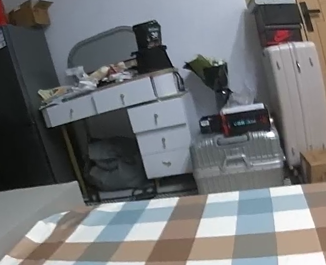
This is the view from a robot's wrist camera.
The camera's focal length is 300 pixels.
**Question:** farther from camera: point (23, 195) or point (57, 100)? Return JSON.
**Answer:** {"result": "point (57, 100)"}

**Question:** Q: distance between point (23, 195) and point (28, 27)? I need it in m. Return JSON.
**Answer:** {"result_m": 1.89}

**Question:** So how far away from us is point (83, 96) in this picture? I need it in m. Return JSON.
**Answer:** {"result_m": 1.90}

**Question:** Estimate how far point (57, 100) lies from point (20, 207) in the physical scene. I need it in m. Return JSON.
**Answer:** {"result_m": 1.42}

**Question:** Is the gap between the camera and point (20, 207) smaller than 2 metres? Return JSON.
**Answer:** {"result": true}

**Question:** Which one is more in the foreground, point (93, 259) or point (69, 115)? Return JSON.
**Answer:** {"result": "point (93, 259)"}

